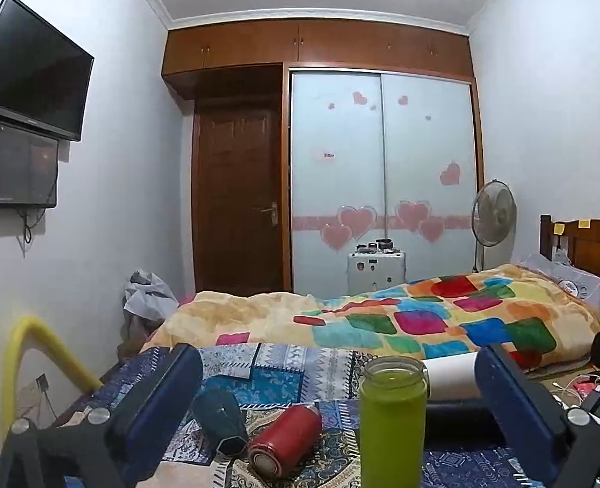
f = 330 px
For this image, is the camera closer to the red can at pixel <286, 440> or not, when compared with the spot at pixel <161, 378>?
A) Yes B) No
B)
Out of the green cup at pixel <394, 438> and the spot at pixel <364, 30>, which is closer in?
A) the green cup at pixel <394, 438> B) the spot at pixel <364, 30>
A)
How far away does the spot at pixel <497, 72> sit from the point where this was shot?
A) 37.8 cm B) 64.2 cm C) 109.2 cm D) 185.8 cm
D)
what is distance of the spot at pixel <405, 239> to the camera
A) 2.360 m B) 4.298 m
A)
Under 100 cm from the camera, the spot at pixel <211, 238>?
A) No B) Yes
A)
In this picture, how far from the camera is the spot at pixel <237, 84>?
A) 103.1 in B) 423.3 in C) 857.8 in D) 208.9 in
A)
